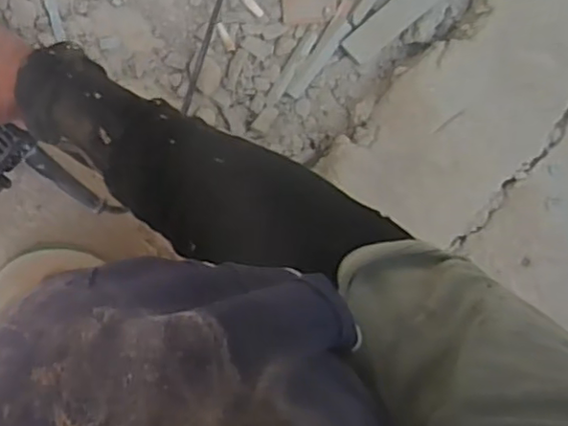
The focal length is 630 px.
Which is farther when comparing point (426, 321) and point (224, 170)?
point (224, 170)

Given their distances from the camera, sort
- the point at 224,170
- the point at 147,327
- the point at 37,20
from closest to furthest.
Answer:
the point at 147,327 → the point at 224,170 → the point at 37,20

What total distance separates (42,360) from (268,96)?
48.6 centimetres

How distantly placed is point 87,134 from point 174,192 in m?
0.064

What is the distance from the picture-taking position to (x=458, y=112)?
2.027 ft

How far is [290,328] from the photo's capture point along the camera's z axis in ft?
0.626

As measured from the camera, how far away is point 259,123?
61.6 centimetres

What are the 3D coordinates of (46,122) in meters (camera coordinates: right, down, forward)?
(-0.146, -0.056, 0.361)

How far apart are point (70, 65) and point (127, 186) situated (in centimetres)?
8.2

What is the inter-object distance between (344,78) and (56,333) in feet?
1.697

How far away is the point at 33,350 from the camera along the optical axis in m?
0.156

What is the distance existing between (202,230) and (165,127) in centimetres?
6.4

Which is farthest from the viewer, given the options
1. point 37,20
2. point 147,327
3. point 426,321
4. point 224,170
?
point 37,20

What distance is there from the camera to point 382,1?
0.627 metres

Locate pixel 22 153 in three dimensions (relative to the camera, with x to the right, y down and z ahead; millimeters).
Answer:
(-183, -41, 410)

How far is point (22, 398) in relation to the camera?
5.79 inches

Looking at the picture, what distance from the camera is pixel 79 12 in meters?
0.545

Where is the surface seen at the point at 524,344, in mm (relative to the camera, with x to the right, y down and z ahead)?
(83, 46, 259)

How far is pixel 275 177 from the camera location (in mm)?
369

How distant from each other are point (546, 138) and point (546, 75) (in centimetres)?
5.9

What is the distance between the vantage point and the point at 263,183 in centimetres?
36.6
